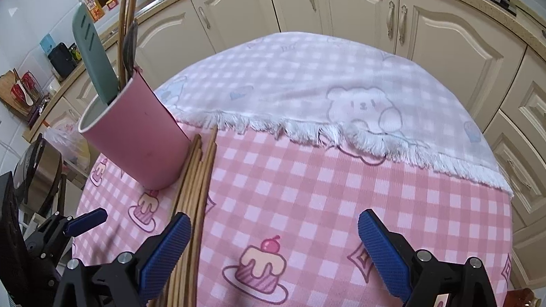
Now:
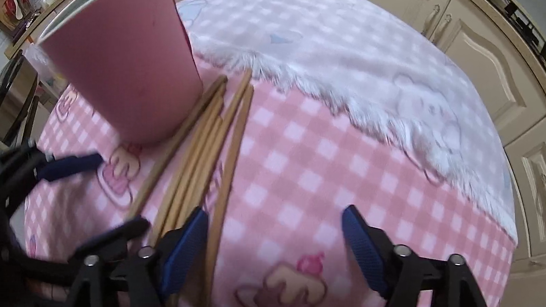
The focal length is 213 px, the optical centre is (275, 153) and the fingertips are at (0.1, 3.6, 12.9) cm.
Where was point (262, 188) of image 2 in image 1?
[232, 199]
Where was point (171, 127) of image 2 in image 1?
[175, 173]
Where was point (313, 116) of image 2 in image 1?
[262, 144]
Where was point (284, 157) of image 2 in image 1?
[245, 176]
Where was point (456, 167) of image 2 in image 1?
[394, 145]
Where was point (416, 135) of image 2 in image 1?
[344, 133]
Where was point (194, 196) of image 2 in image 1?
[191, 212]
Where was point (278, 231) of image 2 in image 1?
[245, 225]
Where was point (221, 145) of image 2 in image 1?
[203, 177]
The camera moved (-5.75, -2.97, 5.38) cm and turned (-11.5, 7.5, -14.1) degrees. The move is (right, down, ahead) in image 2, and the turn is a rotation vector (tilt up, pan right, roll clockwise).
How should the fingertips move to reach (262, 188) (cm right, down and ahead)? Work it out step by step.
Same point in image 1: (232, 199)
Lens distortion: small
With the camera's turn undone = (232, 199) rotated by (11.5, -7.5, 14.1) degrees = (198, 141)
Parallax in x = 198 - 262 = -64 px
Pixels from centre = 198 - 275 = -77 px
Depth = (focal length × move right - pixels from centre × move ahead) / parallax = (213 × (-5.75) - (-77) × 5.38) / (-64) = (-1224.75 - (-414.26)) / (-64) = -810.49 / (-64) = 12.7 cm
Right of the camera = (x - centre x) × depth / focal length = (262 - 275) × 12.7 / 213 = -0.8 cm
Down from the camera = (y - centre y) × depth / focal length = (188 - 153) × 12.7 / 213 = 2.1 cm
Offset = (right, down, depth) - fingertips = (-0.8, 2.1, 12.7) - (0.1, 3.6, 12.9) = (-0.9, -1.5, -0.2) cm
Is that point where the fingertips would close? maybe
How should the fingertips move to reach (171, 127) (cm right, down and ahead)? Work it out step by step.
Same point in image 1: (175, 173)
Lens distortion: too large to triangulate
Depth ≈ 13.3 cm
Right of the camera ≈ -7.1 cm
Down from the camera ≈ -1.8 cm
Offset = (right, down, depth) - fingertips = (-7.1, -1.8, 13.3) - (0.1, 3.6, 12.9) = (-7.2, -5.4, 0.4) cm
Is that point where the fingertips would close? no
